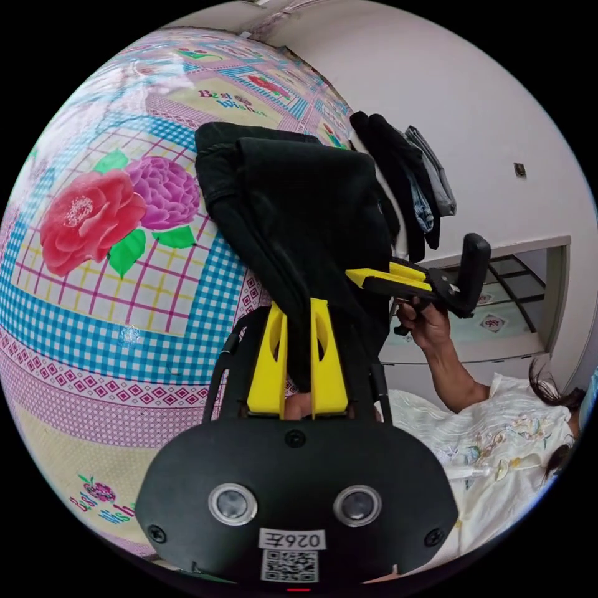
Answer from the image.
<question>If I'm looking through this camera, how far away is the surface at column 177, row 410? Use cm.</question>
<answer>9.1</answer>
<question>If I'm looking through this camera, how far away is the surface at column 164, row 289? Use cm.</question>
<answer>9.6</answer>
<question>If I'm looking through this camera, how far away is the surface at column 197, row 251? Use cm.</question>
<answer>11.6</answer>
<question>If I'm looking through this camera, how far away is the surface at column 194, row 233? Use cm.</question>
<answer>11.5</answer>
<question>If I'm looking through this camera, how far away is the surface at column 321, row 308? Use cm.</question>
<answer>11.5</answer>
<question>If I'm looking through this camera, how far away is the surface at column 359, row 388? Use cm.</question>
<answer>6.8</answer>
